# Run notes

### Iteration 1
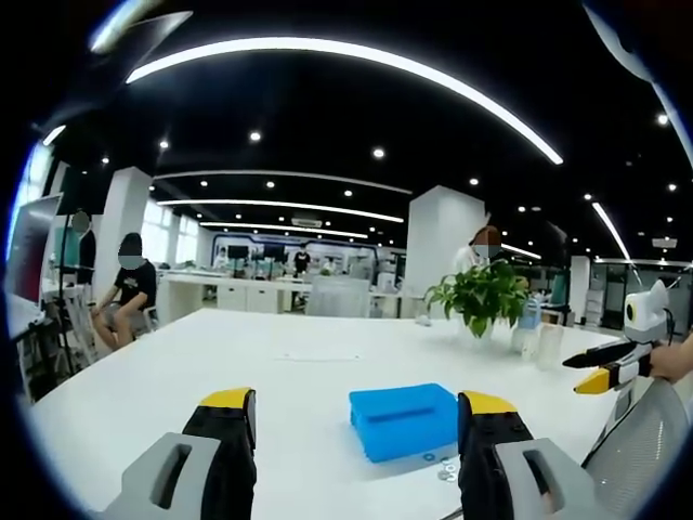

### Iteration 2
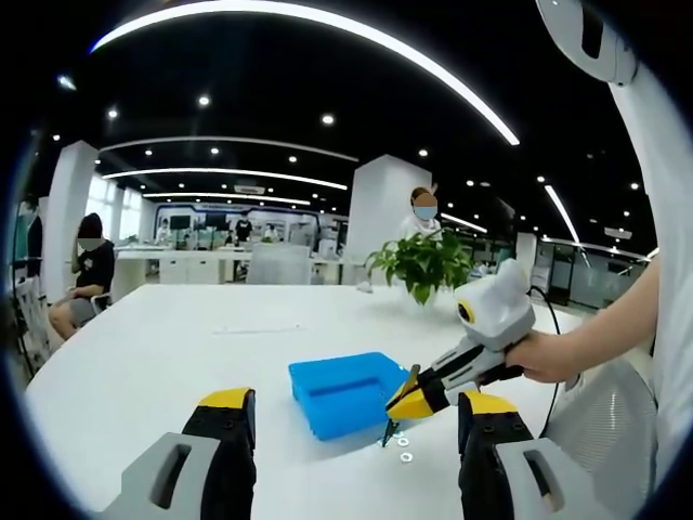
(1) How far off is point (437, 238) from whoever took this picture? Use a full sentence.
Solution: Point (437, 238) sits 80 centimeters from the camera.
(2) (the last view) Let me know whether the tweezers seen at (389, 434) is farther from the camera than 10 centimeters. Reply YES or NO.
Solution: YES
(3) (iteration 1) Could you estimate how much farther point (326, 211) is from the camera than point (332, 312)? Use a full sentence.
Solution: How much farther point (326, 211) is than point (332, 312) from the camera: 329 centimeters.
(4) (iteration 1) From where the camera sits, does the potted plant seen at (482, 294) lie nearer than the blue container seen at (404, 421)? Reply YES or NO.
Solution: NO
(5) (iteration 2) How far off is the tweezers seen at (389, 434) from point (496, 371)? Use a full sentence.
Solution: distance from point (496, 371) to the tweezers seen at (389, 434) is roughly 15 centimeters
